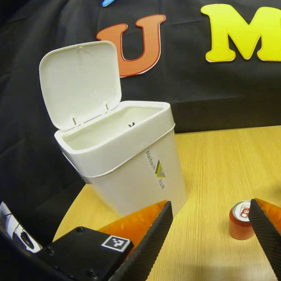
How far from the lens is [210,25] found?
0.408m

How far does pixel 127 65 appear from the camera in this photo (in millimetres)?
597

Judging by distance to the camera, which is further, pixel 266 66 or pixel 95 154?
pixel 266 66

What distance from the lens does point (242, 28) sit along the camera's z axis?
1.192 ft

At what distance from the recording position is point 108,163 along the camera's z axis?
0.709 feet

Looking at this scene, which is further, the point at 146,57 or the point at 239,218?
the point at 146,57

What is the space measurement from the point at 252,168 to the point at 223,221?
0.218 metres

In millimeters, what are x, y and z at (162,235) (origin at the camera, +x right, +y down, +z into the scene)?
(9, 87, 113)

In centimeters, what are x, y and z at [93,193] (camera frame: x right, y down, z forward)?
(-18.0, 19.8, 52.8)

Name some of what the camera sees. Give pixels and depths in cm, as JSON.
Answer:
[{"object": "red pop can", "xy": [240, 219], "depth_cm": 19.7}, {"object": "white garbage bin", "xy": [132, 174], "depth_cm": 24.8}]

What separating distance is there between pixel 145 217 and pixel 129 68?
2.021 feet

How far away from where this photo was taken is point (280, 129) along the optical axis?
0.497 meters

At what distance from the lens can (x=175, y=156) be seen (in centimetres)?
31.5

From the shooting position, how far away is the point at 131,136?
22.9cm

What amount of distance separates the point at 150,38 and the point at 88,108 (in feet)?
1.328

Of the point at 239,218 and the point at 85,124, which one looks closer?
the point at 239,218

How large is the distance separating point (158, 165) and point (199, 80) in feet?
1.395

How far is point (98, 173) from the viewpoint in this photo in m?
0.216
